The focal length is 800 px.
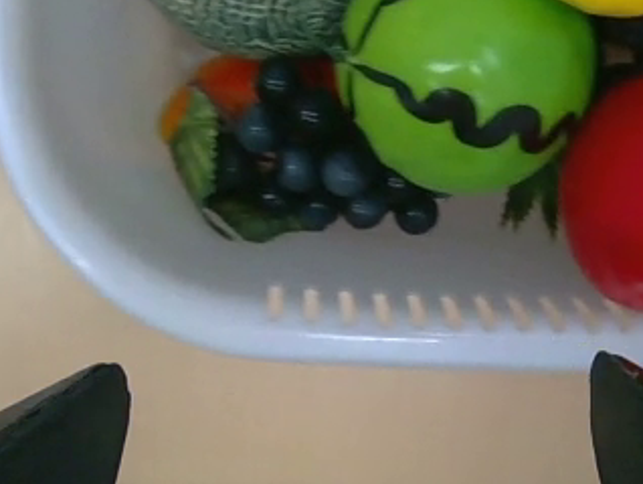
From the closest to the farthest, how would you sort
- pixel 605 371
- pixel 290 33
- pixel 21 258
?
pixel 605 371 → pixel 290 33 → pixel 21 258

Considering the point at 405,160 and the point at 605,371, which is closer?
the point at 605,371

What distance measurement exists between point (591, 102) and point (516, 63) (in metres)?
0.04

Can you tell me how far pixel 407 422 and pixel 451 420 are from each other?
0.082 ft

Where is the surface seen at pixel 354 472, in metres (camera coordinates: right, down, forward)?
(0.019, 0.129, 0.444)

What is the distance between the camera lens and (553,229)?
0.32 m

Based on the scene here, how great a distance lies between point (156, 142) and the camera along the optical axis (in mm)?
320

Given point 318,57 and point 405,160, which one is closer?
point 405,160

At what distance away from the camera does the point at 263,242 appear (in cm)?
29.6

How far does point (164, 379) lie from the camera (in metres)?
0.42

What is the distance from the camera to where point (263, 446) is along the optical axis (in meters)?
0.44

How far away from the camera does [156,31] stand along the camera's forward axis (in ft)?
1.08

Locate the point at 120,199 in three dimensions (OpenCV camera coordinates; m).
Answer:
(-0.065, -0.014, 0.267)

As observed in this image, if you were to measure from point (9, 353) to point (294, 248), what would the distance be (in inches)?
7.83

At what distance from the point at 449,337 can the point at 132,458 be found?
0.807 ft

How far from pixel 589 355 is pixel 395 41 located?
0.391 ft

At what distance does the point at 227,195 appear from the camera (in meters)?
0.31

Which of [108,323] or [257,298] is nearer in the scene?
[257,298]

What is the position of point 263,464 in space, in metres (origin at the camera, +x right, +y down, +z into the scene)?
(-0.031, 0.123, 0.441)

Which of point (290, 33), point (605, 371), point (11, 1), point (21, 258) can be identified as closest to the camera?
point (605, 371)

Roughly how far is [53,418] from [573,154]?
0.589 feet

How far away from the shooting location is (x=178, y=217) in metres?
0.29

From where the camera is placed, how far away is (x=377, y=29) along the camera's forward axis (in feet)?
0.76
